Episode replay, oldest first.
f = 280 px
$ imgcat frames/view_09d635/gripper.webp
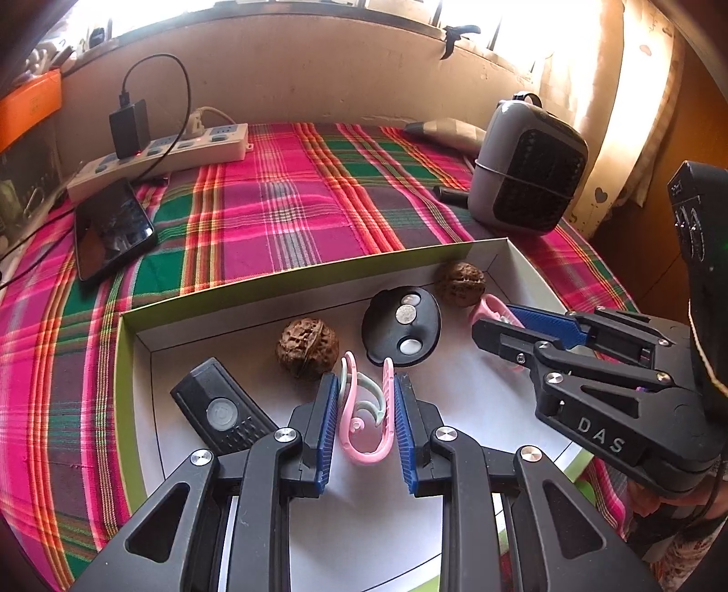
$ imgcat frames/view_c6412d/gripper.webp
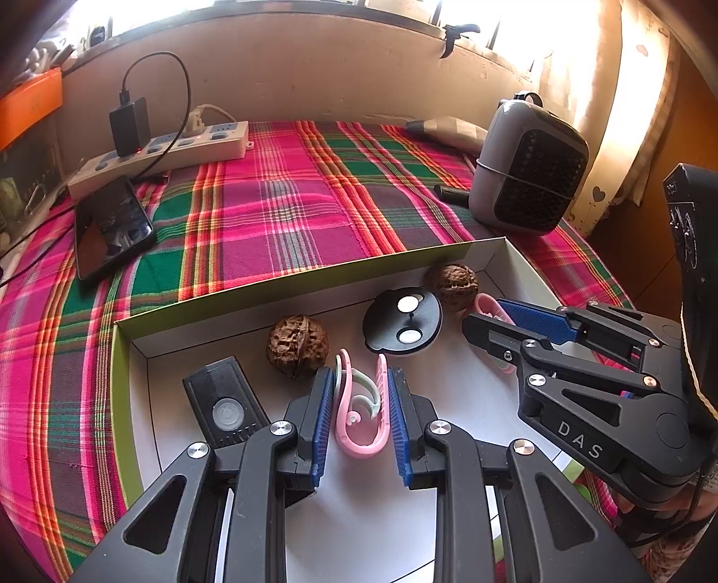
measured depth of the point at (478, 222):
24.9 centimeters
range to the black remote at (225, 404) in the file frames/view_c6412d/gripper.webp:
9.3 centimeters
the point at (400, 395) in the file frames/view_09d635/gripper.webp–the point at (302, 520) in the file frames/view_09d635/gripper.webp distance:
7.0 centimeters
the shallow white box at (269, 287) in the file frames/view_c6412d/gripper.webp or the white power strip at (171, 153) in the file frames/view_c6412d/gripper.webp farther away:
The white power strip
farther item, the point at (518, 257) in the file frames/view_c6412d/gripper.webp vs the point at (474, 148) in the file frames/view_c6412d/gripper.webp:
The point at (474, 148) in the file frames/view_c6412d/gripper.webp
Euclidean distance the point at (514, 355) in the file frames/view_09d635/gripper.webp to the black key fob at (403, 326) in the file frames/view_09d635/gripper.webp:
5.9 centimeters
